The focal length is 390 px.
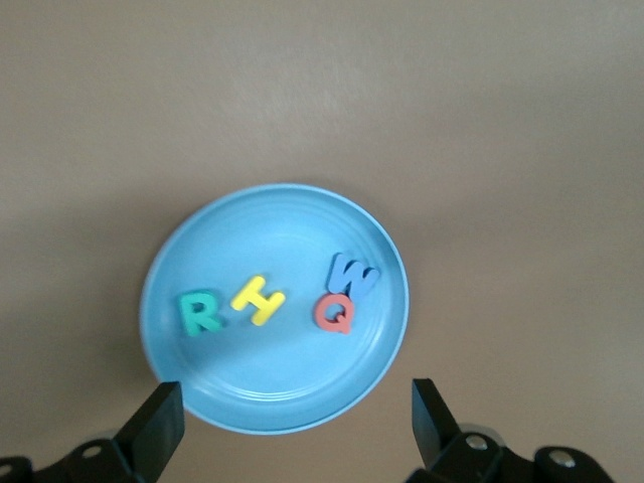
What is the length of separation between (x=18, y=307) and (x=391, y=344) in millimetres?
274

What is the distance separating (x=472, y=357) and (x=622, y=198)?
20.8cm

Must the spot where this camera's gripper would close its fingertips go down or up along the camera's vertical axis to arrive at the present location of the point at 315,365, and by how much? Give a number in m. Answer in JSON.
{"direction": "down", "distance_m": 0.042}

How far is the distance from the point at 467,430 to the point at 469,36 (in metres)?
0.357

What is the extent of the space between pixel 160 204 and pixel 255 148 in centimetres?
7.8

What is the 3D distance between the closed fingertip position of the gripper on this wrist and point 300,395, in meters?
0.172

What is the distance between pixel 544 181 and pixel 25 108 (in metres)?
0.399

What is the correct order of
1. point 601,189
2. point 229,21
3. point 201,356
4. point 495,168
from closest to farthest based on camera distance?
point 229,21, point 201,356, point 495,168, point 601,189

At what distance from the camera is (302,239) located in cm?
30.0

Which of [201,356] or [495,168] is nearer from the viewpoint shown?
[201,356]

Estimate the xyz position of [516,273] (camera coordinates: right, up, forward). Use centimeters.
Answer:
(17.8, -2.8, 35.7)

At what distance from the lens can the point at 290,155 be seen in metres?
0.289

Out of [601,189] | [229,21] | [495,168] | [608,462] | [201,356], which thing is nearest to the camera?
[229,21]

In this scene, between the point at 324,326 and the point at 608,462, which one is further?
the point at 608,462

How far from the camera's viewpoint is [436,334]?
0.352 m

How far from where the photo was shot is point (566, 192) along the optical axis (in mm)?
351

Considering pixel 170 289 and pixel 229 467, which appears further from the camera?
pixel 229 467

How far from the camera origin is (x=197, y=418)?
1.034ft

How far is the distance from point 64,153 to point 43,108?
29 millimetres

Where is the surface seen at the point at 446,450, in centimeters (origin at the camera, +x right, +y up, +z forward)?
(3.3, -5.6, 10.5)

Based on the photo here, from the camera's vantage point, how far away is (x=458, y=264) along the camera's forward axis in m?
0.341

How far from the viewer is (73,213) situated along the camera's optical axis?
263 millimetres

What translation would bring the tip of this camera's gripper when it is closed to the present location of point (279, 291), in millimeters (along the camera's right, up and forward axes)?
(-24, 23, 136)

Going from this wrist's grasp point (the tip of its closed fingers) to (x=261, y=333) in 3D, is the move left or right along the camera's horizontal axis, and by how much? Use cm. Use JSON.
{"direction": "left", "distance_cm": 3.9}

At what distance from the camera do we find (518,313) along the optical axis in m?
0.368

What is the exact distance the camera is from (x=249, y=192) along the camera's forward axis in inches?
10.33

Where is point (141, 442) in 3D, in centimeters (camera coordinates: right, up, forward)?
(-5.5, -6.0, 11.6)
